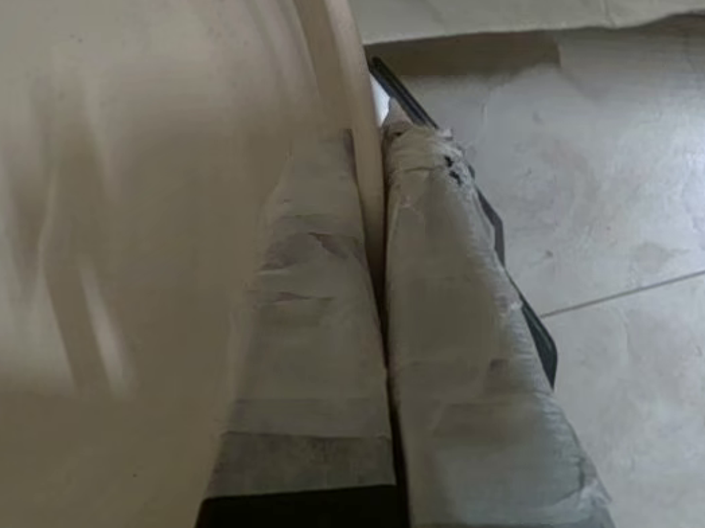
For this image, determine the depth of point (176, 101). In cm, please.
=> Roughly 15.9 centimetres.
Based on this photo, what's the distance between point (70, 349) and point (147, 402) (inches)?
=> Roughly 0.8 inches.
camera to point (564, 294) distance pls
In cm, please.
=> Roughly 89.3 centimetres.
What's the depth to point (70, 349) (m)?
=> Roughly 0.177 metres.
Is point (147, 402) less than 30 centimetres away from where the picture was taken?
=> Yes.
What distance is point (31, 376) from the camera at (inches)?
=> Roughly 7.1 inches.
